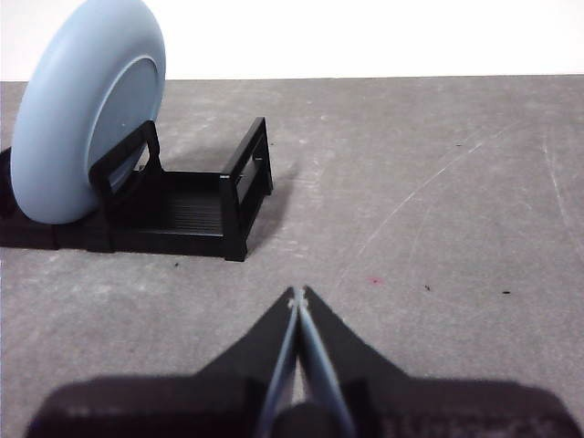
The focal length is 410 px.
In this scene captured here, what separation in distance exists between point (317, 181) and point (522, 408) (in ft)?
1.275

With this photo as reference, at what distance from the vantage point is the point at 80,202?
322mm

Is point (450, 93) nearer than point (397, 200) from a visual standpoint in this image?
No

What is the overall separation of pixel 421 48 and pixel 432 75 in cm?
5.0

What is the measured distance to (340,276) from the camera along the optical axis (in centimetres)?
31.3

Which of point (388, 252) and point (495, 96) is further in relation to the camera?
point (495, 96)

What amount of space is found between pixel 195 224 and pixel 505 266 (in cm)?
25.9

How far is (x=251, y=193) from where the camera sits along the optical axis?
367mm

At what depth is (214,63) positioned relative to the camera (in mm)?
768

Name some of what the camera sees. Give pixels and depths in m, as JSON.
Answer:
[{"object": "blue plate", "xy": [87, 113], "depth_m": 0.275}]

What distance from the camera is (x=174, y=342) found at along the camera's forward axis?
268 mm

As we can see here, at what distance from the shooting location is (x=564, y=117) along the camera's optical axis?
0.537m

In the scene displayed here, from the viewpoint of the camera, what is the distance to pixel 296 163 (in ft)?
1.547

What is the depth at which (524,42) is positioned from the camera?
67.8 cm

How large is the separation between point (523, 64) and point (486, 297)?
570mm

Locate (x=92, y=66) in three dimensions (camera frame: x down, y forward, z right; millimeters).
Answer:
(-97, 265, -132)

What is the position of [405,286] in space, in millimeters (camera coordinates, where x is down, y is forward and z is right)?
(50, 299, 77)

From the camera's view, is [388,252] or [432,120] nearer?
[388,252]
